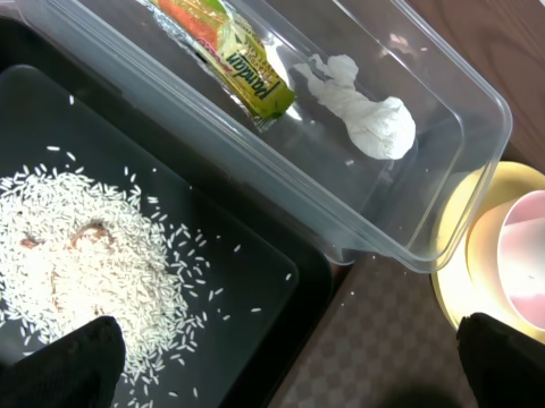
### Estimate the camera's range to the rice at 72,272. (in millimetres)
240

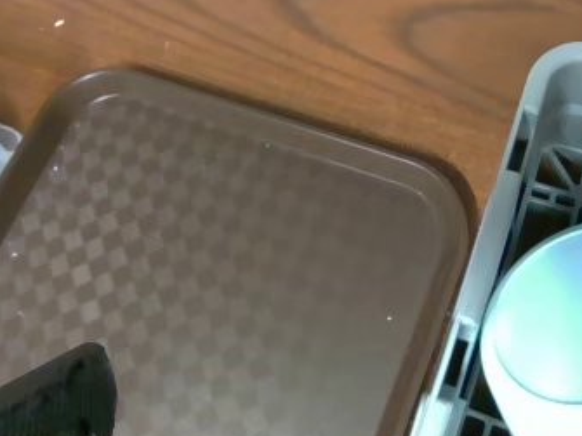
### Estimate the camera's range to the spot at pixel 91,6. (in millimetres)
442

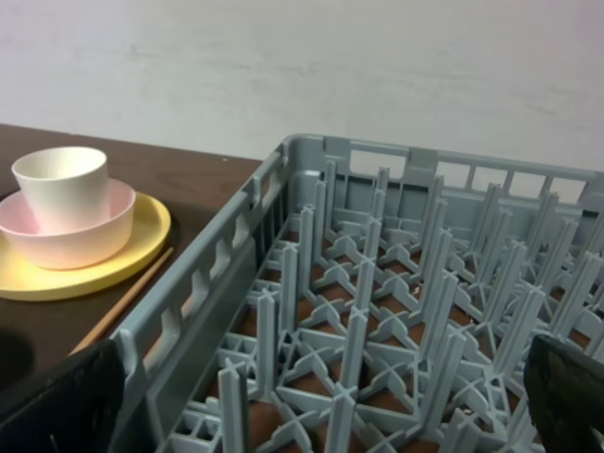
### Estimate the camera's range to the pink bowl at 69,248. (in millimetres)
361

